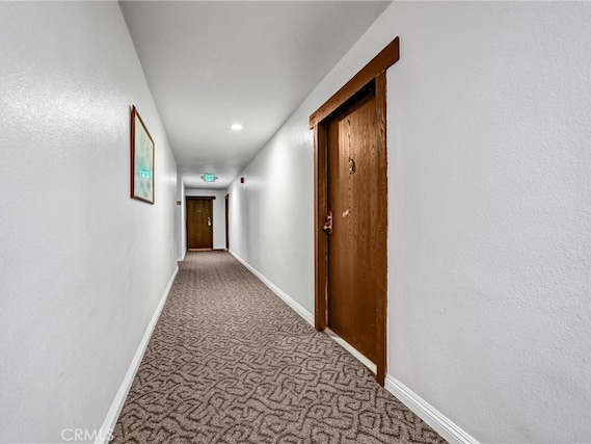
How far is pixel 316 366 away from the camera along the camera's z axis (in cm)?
219

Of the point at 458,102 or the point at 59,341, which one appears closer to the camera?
the point at 59,341

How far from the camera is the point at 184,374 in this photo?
6.71 feet

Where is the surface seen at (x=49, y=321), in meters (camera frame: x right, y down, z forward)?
(-0.74, 0.30, 0.92)

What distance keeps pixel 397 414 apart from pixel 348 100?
80.3 inches

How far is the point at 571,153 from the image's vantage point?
3.20 ft

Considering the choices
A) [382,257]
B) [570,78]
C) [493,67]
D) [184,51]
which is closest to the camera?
[570,78]

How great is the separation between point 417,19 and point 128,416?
2534 millimetres

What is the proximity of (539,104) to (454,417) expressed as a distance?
133 cm

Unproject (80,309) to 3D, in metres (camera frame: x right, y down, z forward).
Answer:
(-0.81, 0.33, 1.16)

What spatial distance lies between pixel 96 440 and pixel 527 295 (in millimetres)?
1791

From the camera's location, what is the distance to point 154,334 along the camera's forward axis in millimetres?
2774

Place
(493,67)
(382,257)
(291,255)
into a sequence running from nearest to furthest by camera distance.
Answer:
(493,67) → (382,257) → (291,255)

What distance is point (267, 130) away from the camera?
4275 millimetres

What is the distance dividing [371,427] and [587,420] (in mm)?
886

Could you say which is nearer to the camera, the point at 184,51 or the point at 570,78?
the point at 570,78

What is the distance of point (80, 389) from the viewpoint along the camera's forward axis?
1.15 metres

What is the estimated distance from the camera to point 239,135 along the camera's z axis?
14.8 feet

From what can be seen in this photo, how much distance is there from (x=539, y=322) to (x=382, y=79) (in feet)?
4.84

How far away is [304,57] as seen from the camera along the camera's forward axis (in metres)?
2.37

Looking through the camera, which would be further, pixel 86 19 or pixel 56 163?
pixel 86 19

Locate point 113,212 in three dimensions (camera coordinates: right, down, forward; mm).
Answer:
(-964, -50, 1631)

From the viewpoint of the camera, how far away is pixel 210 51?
223 cm
